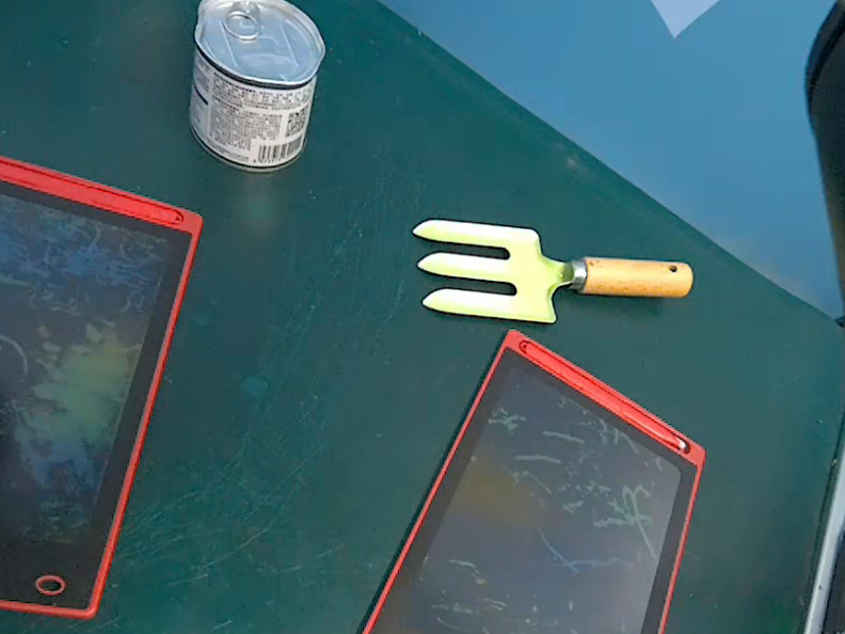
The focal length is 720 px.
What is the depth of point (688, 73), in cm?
51.8
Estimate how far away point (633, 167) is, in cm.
57.1
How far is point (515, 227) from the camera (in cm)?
47.8
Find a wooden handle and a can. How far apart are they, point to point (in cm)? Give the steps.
Wooden handle: pixel (652, 279), depth: about 48.1 cm
Can: pixel (260, 47), depth: about 40.3 cm
Gap in the image plane: about 27.0 cm
Depth gap = 48.1 - 40.3 = 7.8 cm
Total distance = sqrt(gap in the image plane^2 + depth gap^2) = sqrt(27.0^2 + 7.8^2) = 28.1 cm
